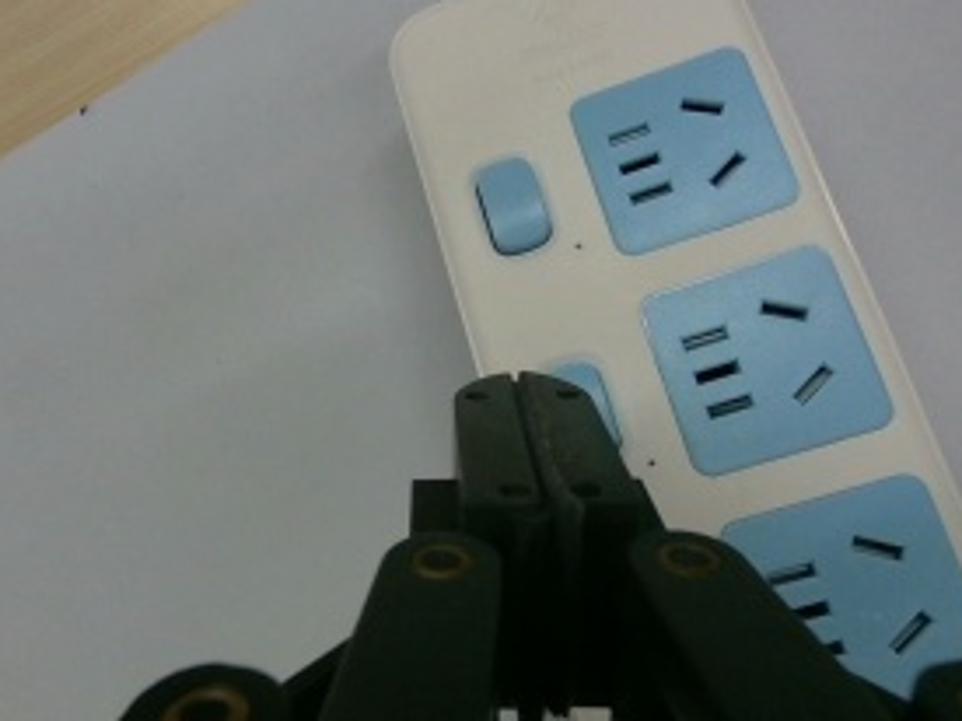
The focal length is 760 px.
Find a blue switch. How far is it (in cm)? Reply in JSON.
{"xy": [508, 204], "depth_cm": 14.5}
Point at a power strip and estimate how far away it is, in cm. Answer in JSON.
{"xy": [764, 369], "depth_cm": 13.1}
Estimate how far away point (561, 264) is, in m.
0.142
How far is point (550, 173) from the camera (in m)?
0.145
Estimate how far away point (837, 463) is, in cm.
12.6
